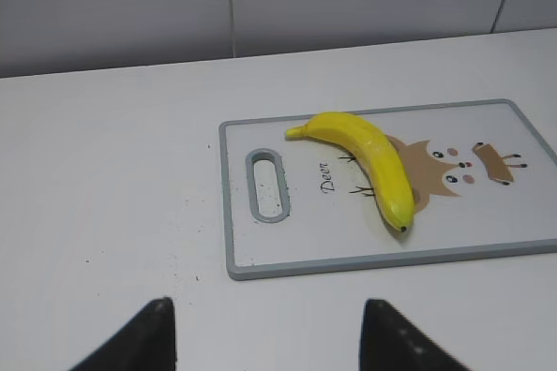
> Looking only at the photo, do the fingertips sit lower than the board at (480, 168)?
Yes.
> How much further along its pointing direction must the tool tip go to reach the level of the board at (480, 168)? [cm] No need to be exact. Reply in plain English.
The approach-axis offset between the TCP and the board at (480, 168) is 37 cm.
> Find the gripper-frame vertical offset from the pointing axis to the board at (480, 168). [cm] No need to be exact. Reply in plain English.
In gripper coordinates, the vertical correction needed to align with the board at (480, 168) is 6 cm down.
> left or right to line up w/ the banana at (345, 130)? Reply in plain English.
Aligning the TCP with the banana at (345, 130) requires a shift to the right.
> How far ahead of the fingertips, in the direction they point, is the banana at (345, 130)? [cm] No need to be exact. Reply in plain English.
Looking down the gripper's axis, the fingertips are behind the banana at (345, 130) by 39 cm.
